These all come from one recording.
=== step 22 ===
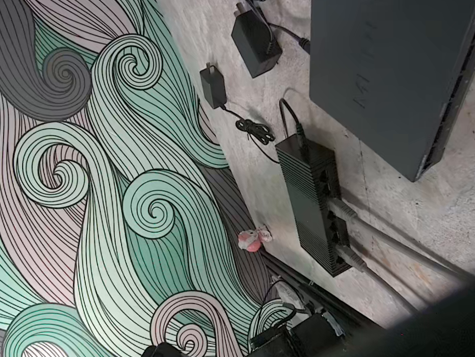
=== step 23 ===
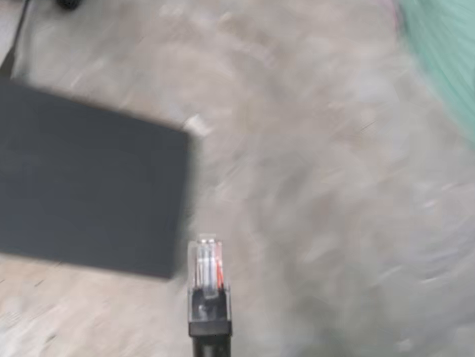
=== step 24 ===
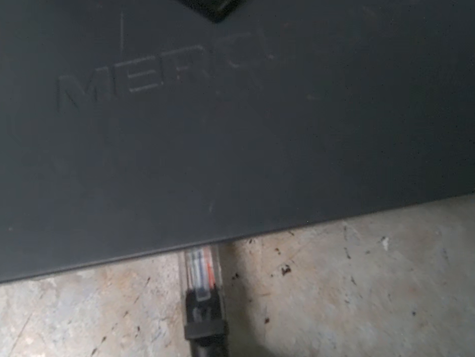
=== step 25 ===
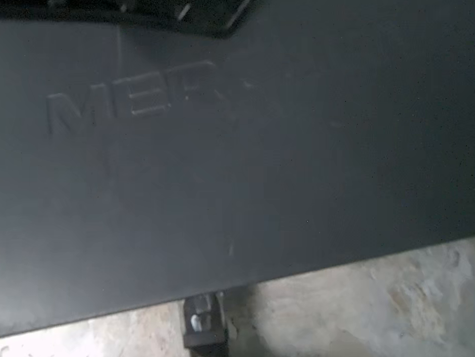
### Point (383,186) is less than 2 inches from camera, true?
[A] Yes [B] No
[B] No

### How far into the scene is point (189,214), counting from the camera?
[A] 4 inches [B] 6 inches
[A] 4 inches

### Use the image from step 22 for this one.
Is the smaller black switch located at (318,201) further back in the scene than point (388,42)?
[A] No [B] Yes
[B] Yes

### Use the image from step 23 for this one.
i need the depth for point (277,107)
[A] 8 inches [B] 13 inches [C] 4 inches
[B] 13 inches

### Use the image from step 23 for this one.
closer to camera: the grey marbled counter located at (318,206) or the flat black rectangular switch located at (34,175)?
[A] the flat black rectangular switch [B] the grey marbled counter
[A] the flat black rectangular switch

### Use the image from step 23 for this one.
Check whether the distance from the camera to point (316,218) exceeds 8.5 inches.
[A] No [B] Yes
[B] Yes

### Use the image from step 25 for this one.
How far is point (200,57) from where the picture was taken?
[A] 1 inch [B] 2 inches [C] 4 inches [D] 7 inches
[C] 4 inches

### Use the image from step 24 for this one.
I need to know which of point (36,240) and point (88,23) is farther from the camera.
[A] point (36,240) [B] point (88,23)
[B] point (88,23)

